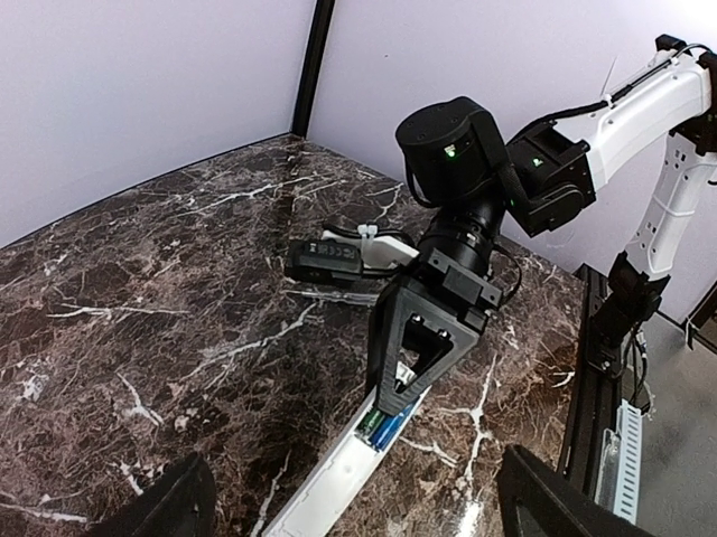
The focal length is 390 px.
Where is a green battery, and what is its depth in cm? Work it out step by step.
Pixel: (372, 420)
Endpoints: (359, 433), (381, 411)
Span in the image = sqrt((381 - 359)**2 + (433 - 411)**2) = 31 px
True span ~ 2.0 cm
Depth = focal length * true span / span in the image = 390 * 2.0 / 31 = 25.2 cm
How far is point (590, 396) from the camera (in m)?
0.417
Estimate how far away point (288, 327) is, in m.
0.411
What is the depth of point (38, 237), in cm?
41.1
